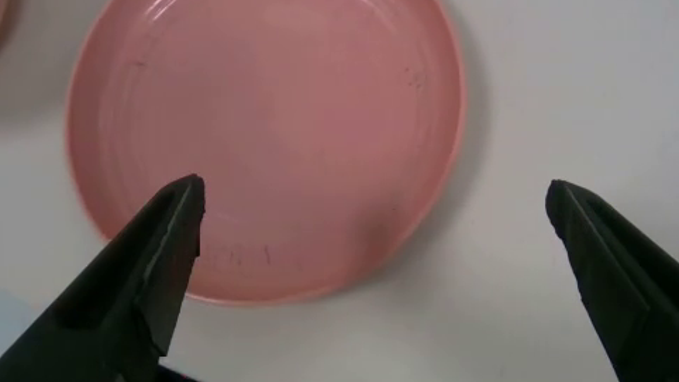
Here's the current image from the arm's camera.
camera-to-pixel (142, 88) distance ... 24 centimeters
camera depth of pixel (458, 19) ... 23 centimeters
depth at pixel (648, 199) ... 20 centimeters
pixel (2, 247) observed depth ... 22 centimeters
